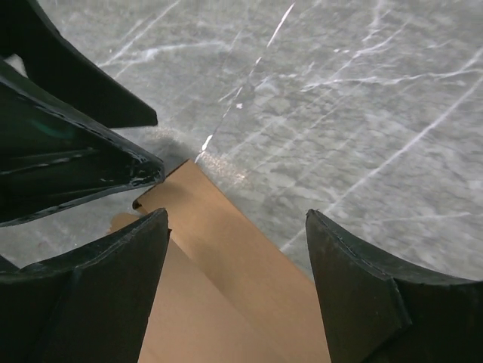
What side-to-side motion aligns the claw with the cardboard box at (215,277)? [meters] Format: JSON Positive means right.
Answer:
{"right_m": -0.014}
